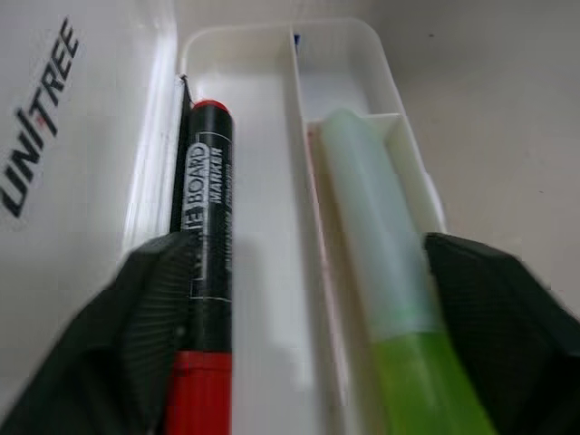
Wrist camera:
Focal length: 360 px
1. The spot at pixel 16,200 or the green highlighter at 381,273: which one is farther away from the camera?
The green highlighter at 381,273.
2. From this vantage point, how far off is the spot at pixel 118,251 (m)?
0.106 m.
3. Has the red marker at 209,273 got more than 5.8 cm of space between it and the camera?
Yes.
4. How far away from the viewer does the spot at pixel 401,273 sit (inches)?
3.8 in.
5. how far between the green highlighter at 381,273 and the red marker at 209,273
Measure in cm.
4.9 cm.
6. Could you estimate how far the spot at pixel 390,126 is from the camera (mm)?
142 mm.
